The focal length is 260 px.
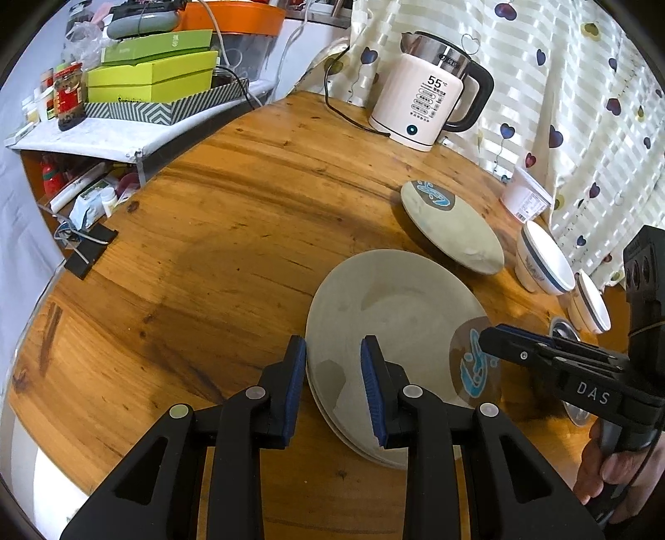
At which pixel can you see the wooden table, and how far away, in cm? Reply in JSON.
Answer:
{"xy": [233, 233], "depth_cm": 18.5}

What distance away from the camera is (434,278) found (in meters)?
0.189

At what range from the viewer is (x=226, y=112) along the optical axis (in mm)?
383

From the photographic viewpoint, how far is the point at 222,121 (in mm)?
393

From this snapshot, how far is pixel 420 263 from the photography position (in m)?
0.190

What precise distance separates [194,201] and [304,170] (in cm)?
12.6

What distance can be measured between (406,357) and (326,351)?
0.055 m

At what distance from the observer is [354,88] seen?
0.495 m

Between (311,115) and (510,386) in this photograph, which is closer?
(510,386)

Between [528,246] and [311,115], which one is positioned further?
[311,115]

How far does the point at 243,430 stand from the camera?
60 millimetres

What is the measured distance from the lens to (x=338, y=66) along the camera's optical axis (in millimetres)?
477

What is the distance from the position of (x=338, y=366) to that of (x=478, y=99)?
1.855ft

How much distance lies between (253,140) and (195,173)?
4.02 inches

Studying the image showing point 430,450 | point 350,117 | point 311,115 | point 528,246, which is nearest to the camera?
point 430,450

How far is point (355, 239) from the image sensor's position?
0.219 meters

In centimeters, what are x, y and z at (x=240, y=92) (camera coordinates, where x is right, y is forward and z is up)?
(-17.7, 37.9, 36.4)

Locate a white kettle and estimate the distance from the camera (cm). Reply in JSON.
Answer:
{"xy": [424, 108], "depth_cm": 36.4}

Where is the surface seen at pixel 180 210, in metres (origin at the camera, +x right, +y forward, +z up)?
(-0.126, 0.183, 0.057)
